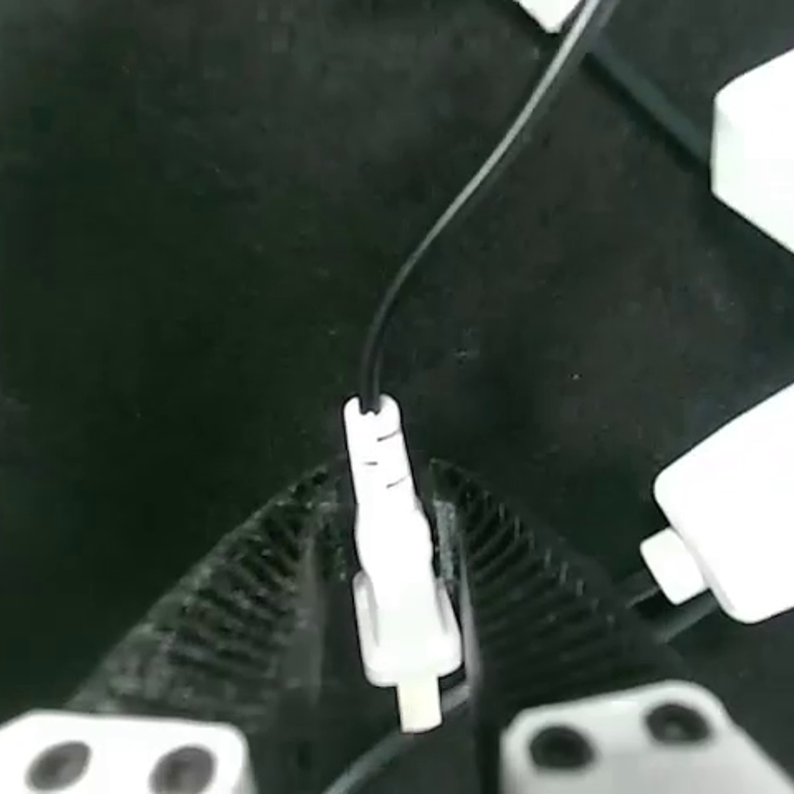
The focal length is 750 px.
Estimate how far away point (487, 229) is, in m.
0.138
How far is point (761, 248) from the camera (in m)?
0.136
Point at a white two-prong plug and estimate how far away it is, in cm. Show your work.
Position in the image: (394, 571)
Edges: (377, 410), (423, 731)
Apparent size = sqrt((423 - 377)^2 + (731 - 410)^2) = 324 px
True size ≈ 5.3 cm
Distance from the camera = focal length * true size / apparent size = 750 * 5.3 / 324 = 12.3 cm
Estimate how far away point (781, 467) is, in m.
0.118
